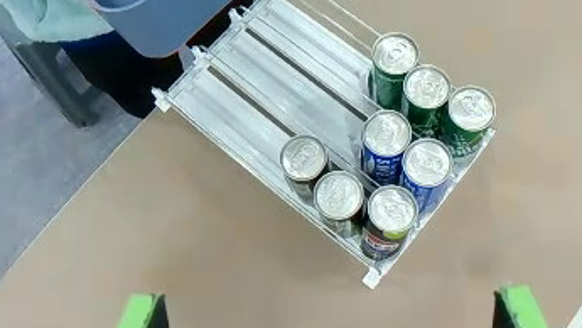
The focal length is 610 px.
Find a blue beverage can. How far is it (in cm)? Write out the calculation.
Pixel: (425, 163)
Opposite edges: (402, 175), (451, 175)
Size in the image = 451 - 402 = 49 px
Actual size ≈ 5.0 cm
Distance from the camera = focal length × actual size / size in the image = 610 × 5.0 / 49 = 62.2 cm
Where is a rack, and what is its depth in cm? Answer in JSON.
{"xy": [284, 75], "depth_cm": 80.8}
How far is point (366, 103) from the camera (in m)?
0.787
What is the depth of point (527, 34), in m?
0.820
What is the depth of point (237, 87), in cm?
80.8
